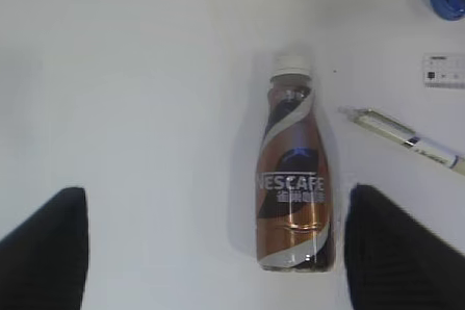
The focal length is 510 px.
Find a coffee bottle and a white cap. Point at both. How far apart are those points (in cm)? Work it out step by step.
Coffee bottle: at (293, 190), depth ≈ 36.9 cm
White cap: at (288, 62), depth ≈ 40.8 cm
Difference in the image plane ≈ 9.4 cm
Depth difference = 40.8 - 36.9 = 3.9 cm
Straight-line distance = sqrt(difference in the image plane^2 + depth difference^2) = sqrt(9.4^2 + 3.9^2) = 10.2 cm
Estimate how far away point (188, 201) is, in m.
0.428
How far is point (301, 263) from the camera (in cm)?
35.8
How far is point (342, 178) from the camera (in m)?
0.425
